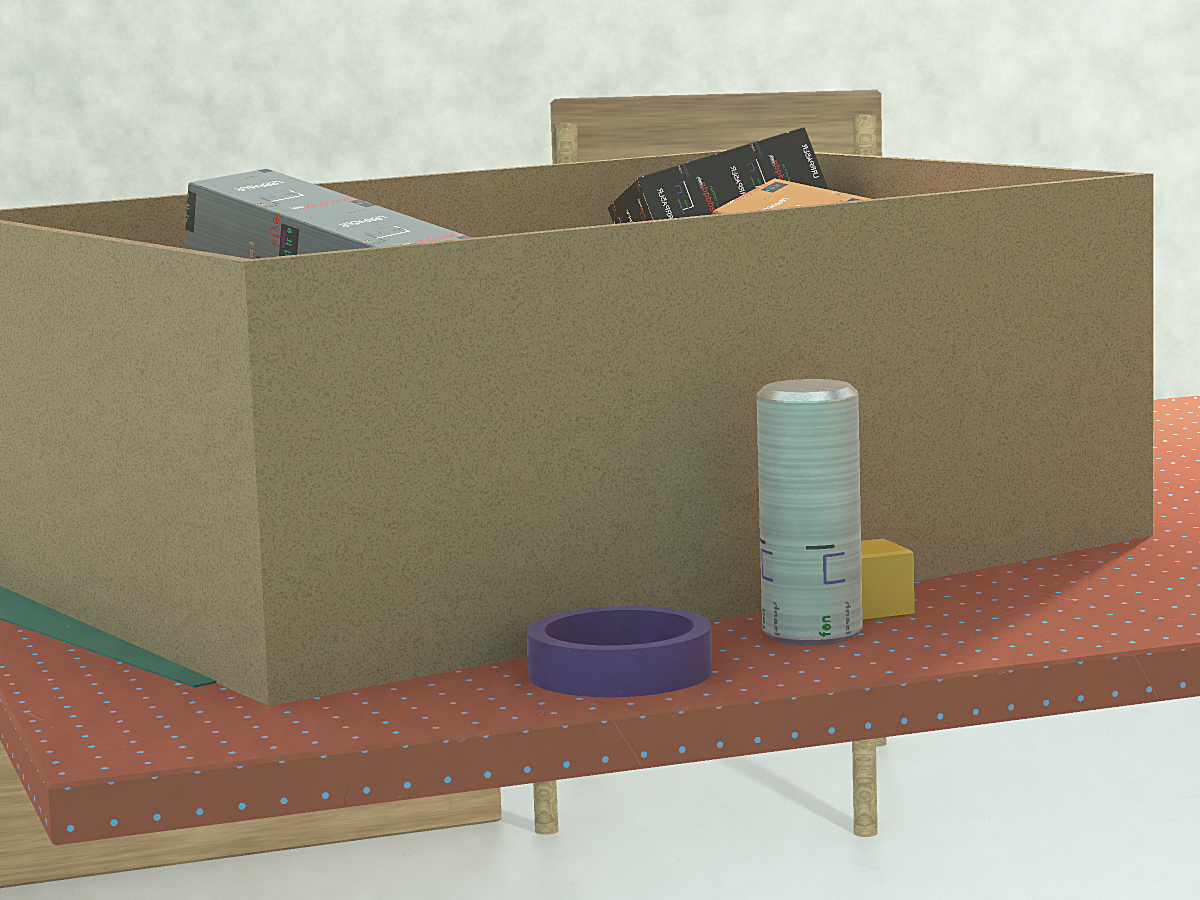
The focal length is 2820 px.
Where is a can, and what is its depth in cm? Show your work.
Pixel: (809, 511)
Endpoints: (807, 379), (812, 645)
Apparent size = sqrt((812 - 807)^2 + (645 - 379)^2) = 266 px
Real size ≈ 13.9 cm
Depth = focal length * real size / apparent size = 2820 * 13.9 / 266 = 147.4 cm
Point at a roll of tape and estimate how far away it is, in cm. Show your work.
Pixel: (619, 664)
Endpoints: (528, 651), (711, 651)
Apparent size = 711 - 528 = 183 px
Real size ≈ 9.1 cm
Depth = focal length * real size / apparent size = 2820 * 9.1 / 183 = 140.2 cm
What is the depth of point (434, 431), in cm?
142.4
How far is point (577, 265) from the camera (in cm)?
145.9
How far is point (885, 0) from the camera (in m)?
4.155
